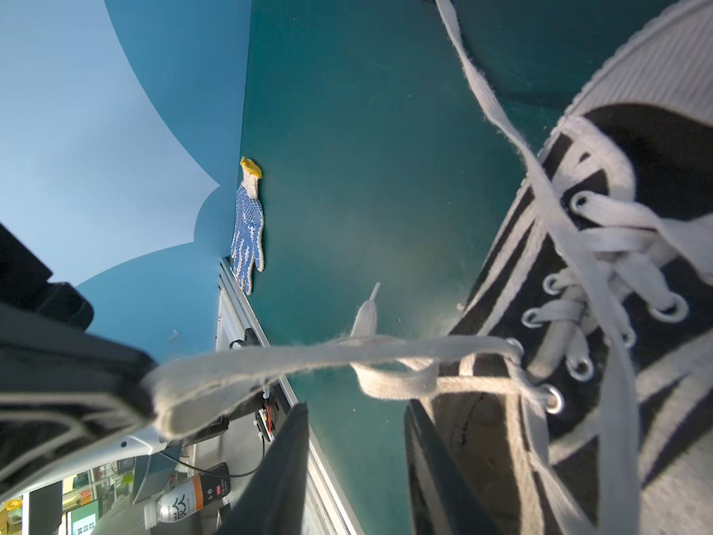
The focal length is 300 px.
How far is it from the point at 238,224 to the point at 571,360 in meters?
0.548

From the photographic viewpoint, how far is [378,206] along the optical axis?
259mm

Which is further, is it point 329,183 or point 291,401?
point 291,401

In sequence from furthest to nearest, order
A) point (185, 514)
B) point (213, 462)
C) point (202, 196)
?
point (213, 462) > point (185, 514) > point (202, 196)

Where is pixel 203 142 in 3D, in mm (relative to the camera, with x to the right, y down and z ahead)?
(-289, -223, 548)

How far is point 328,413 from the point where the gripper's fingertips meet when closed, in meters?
0.284

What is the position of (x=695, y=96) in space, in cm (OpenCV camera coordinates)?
(10.3, -4.9, 9.0)

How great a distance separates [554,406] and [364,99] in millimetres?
249

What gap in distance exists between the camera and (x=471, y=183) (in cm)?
19.0

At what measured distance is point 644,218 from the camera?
9.6cm

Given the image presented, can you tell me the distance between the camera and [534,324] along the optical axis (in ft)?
0.367

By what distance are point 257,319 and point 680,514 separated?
510 mm

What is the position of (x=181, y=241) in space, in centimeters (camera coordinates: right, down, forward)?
(-37.1, -5.4, 62.7)

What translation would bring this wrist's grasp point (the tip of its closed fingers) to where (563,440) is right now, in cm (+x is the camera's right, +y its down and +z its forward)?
(7.0, 0.9, 0.6)

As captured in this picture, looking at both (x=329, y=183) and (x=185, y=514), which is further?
(x=185, y=514)

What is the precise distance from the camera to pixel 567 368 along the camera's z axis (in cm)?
10.4

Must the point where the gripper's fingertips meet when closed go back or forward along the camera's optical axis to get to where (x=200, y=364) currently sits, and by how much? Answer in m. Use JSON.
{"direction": "back", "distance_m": 0.042}

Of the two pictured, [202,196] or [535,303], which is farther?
[202,196]

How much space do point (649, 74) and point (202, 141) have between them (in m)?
0.616

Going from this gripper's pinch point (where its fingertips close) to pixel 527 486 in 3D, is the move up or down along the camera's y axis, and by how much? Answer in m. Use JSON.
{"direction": "down", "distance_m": 0.027}

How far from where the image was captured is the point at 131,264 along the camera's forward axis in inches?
23.51

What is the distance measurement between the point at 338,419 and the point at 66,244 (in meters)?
0.561

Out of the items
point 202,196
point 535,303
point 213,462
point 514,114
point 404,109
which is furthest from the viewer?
point 213,462

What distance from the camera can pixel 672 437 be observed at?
0.096 meters

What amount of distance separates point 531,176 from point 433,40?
5.36 inches

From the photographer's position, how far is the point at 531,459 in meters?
0.108

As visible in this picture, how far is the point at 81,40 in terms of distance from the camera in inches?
15.96
